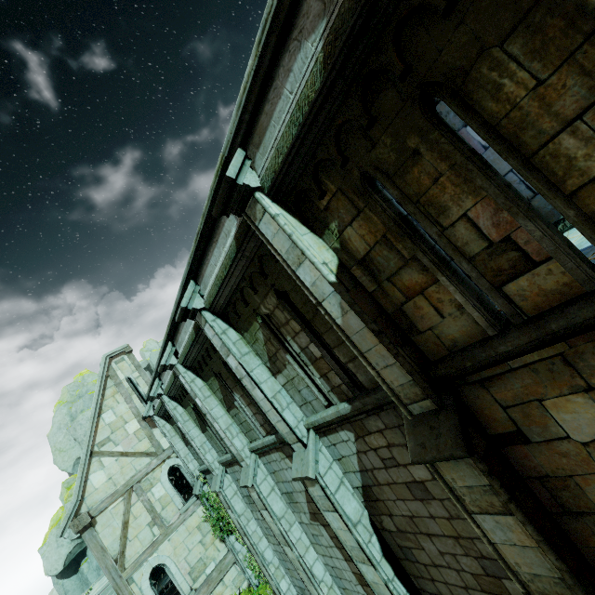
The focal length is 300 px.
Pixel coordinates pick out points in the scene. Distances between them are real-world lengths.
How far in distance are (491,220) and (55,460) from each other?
38282 millimetres

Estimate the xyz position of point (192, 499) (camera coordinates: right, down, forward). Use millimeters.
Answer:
(-5114, 9887, 14547)

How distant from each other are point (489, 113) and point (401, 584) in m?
7.91

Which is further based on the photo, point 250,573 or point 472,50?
point 250,573

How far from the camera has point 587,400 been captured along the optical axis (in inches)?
119

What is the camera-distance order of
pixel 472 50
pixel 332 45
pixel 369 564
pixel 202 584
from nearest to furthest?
1. pixel 472 50
2. pixel 332 45
3. pixel 369 564
4. pixel 202 584

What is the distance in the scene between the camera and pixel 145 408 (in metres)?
15.0

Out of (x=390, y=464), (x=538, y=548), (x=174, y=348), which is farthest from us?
(x=174, y=348)

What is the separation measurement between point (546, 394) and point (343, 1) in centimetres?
451

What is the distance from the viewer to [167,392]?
12.1 metres

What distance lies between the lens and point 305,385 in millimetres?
6219

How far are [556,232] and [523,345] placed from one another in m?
1.17

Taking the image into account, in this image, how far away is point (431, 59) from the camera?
2816mm

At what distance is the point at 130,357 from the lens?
16.6m

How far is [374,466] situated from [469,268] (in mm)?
4220

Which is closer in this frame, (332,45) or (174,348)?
(332,45)

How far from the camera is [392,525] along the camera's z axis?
5.82 m

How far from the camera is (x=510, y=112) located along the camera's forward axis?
8.59 feet

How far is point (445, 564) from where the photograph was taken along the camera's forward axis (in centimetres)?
516

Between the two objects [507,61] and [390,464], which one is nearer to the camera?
[507,61]

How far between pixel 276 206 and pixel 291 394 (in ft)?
13.9

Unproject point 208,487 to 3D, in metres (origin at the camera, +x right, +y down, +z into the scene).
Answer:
(-3.95, 8.45, 13.23)

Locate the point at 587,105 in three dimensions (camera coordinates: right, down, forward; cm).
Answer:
(227, -150, 233)
